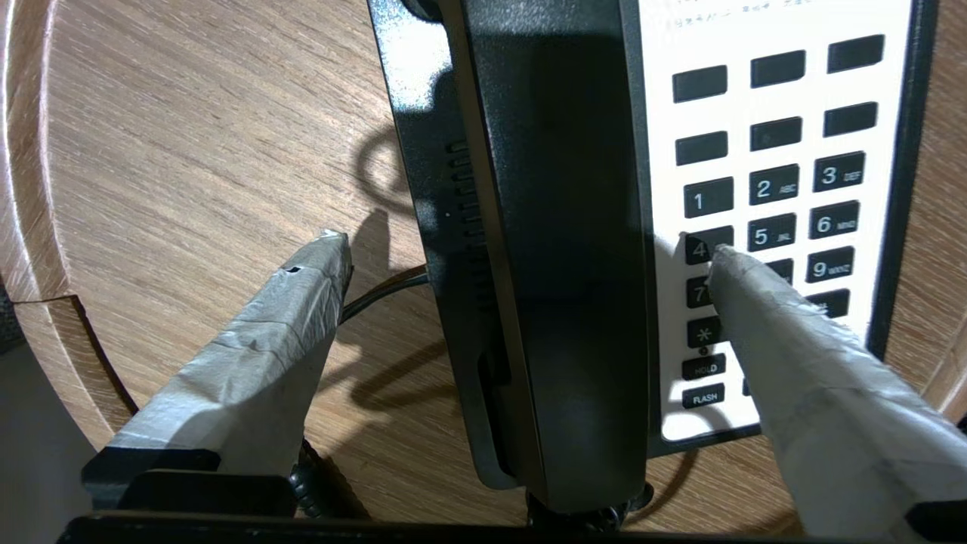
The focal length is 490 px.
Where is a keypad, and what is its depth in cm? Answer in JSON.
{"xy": [837, 168], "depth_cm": 14.1}
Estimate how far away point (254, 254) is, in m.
0.191
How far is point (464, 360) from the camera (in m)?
0.160
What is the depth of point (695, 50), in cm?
12.9
